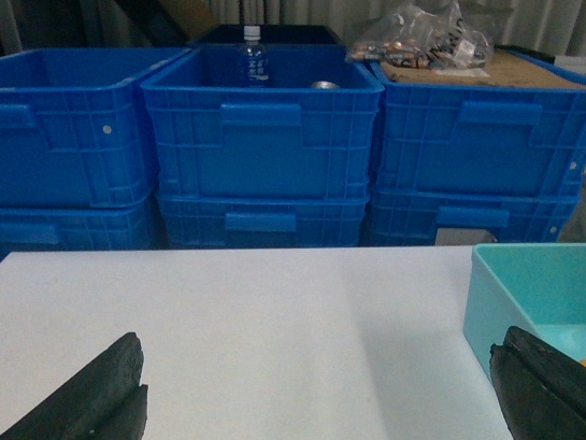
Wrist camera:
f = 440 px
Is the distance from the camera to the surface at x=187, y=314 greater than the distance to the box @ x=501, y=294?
yes
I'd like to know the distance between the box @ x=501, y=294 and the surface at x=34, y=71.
35.0 inches
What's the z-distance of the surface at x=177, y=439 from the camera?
13.6 inches
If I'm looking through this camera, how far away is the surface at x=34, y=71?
32.9 inches
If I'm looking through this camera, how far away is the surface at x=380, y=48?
30.7 inches
